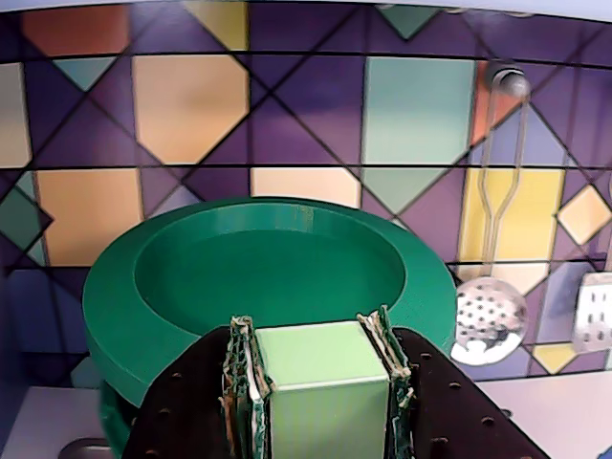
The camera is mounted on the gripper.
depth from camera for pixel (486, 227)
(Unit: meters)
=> 0.384 m
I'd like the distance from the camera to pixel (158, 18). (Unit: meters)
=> 0.327 m
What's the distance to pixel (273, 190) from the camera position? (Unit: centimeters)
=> 36.4 cm
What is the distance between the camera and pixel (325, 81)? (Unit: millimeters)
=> 346 mm
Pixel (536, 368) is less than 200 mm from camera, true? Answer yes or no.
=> no
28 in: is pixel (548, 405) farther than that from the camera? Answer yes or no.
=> no
